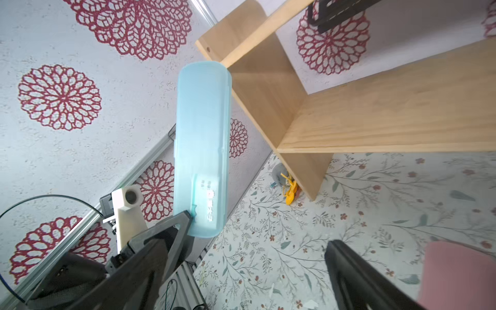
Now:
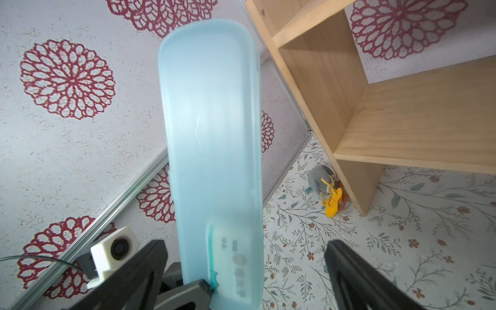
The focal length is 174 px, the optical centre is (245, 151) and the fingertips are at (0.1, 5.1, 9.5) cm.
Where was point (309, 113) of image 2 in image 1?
[252, 118]
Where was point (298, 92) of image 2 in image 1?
[242, 104]
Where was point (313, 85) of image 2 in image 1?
[254, 97]
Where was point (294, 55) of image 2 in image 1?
[236, 76]
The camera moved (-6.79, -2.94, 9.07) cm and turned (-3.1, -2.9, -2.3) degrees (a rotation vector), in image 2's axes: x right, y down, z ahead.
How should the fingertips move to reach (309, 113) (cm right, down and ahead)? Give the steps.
Same point in image 1: (252, 118)
Lens distortion: small
Without the rotation = (252, 118) rotated by (3.1, 2.9, 2.3) degrees = (263, 108)
Disparity in x = 263 - 309 = -46 px
Pixels from centre = 263 - 245 = 18 px
Depth = (focal length × move right - pixels from centre × move ahead) / disparity = (174 × (-6.79) - 18 × 9.07) / (-46) = (-1181.46 - 163.26) / (-46) = -1344.72 / (-46) = 29.2 cm
Right of the camera ≈ 10.6 cm
Down from the camera ≈ -6.0 cm
Offset = (right, down, depth) - fingertips = (10.6, -6.0, 29.2) - (0.1, 5.1, 9.5) = (10.5, -11.1, 19.7) cm
Is that point where the fingertips would close? no
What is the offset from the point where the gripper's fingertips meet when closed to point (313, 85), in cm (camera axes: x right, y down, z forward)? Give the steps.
Same point in image 1: (254, 97)
Lens distortion: small
Without the rotation = (254, 97) rotated by (3.1, 2.9, 2.3) degrees = (266, 87)
Disparity in x = 266 - 313 = -47 px
Pixels from centre = 266 - 245 = 21 px
Depth = (focal length × move right - pixels from centre × move ahead) / disparity = (174 × (-6.79) - 21 × 9.07) / (-47) = (-1181.46 - 190.47) / (-47) = -1371.93 / (-47) = 29.2 cm
Right of the camera ≈ 11.3 cm
Down from the camera ≈ -10.4 cm
Offset = (right, down, depth) - fingertips = (11.3, -10.4, 29.2) - (0.1, 5.1, 9.5) = (11.2, -15.5, 19.7) cm
Is that point where the fingertips would close? no
